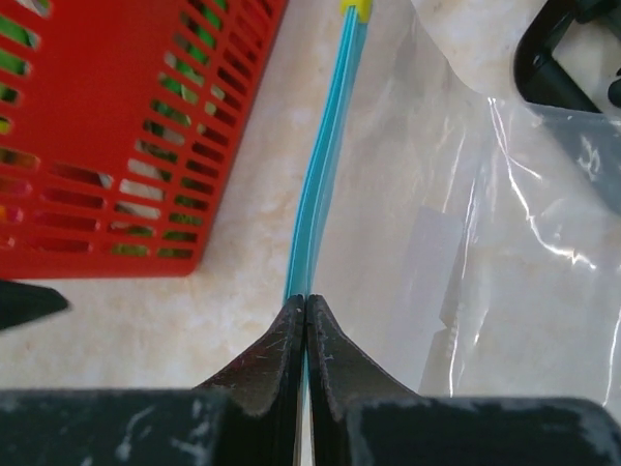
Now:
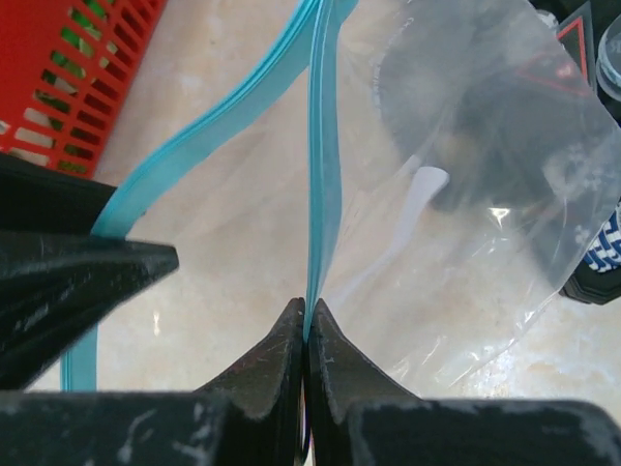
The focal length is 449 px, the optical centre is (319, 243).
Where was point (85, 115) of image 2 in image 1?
[195, 164]
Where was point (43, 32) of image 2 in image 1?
[140, 81]
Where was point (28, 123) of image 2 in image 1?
[133, 175]
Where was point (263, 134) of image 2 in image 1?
[381, 157]
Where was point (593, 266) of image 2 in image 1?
out of view
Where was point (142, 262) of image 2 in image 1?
moved
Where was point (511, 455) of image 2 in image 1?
on the gripper
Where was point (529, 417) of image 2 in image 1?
on the gripper
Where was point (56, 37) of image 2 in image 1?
[154, 85]
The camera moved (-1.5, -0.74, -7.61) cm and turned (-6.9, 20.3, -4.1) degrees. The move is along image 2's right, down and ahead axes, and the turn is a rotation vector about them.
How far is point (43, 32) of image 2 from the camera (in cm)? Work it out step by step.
Same point in image 1: (140, 81)
Lens distortion: small
Corrected for the turn = (140, 81) rotated by (6.9, -20.3, 4.1) degrees = (-87, -59)
Shift in x = -87 - 43 = -130 px
Pixels from centre = -87 - 319 = -406 px
Depth = (focal length * move right - pixels from centre * move ahead) / shift = (449 * (-1.5) - (-406) * (-7.61)) / (-130) = (-673.5 - 3089.66) / (-130) = -3763.16 / (-130) = 28.9 cm
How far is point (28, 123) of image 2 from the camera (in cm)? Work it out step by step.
Same point in image 1: (133, 175)
Lens distortion: small
Corrected for the turn = (133, 175) rotated by (6.9, -20.3, 4.1) degrees = (-98, 68)
Shift in x = -98 - 28 = -126 px
Pixels from centre = -98 - 319 = -417 px
Depth = (focal length * move right - pixels from centre * move ahead) / shift = (449 * (-1.5) - (-417) * (-7.61)) / (-126) = (-673.5 - 3173.37) / (-126) = -3846.87 / (-126) = 30.5 cm
